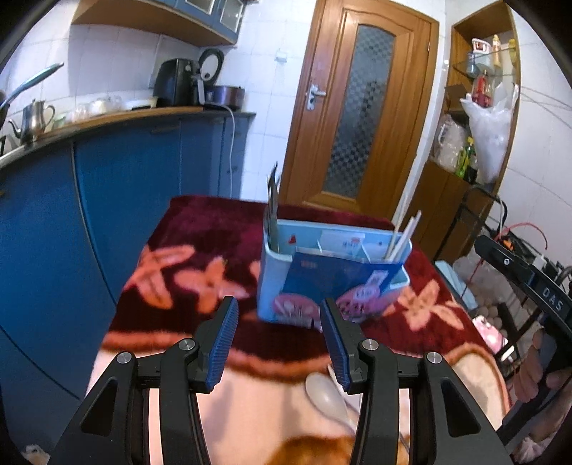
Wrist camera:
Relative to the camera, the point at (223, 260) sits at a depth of 325 mm.
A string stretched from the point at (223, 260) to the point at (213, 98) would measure 1200 mm.
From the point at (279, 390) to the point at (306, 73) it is 1529 mm.
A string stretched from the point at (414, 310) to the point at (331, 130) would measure 1275 mm.
